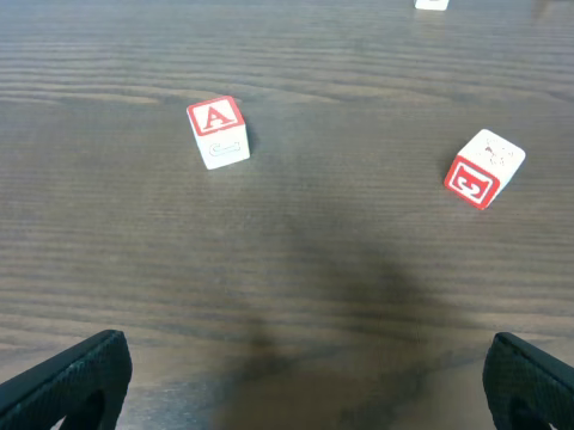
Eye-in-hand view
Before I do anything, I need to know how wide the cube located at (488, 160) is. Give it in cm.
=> That'd be about 3.1 cm.
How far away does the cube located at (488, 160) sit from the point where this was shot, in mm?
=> The camera is 221 mm from the cube located at (488, 160).
